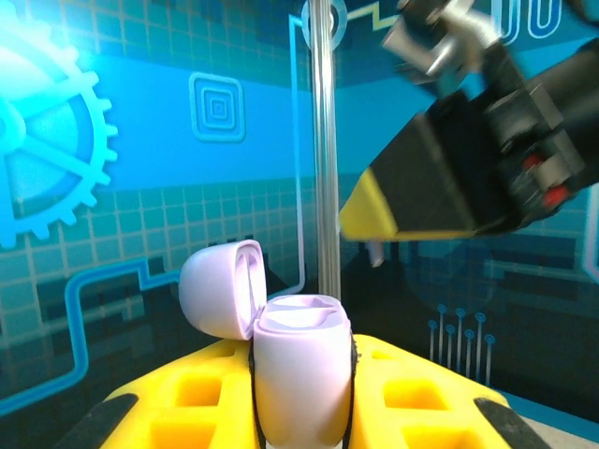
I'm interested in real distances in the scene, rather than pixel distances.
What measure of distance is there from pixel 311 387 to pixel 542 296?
0.689 metres

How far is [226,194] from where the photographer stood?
67.7 cm

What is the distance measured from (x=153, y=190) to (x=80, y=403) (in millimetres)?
323

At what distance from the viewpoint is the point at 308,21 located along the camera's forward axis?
804mm

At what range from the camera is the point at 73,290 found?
495 millimetres

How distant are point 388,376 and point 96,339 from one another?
56.3 cm

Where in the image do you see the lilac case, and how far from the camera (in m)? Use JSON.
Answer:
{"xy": [301, 360], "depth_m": 0.069}

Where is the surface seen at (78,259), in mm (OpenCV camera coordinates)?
(-305, 49, 498)

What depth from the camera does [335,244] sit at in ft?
2.869

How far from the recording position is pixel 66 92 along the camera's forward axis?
476 mm

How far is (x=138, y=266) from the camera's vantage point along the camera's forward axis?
0.562 m

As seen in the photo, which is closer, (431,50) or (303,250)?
(431,50)

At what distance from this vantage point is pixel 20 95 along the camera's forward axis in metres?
0.440

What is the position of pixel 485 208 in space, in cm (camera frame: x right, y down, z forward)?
(7.9, -0.7, 15.4)

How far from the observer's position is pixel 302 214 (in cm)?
83.7

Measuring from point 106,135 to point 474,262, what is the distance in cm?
65.8

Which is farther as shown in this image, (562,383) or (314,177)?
(314,177)
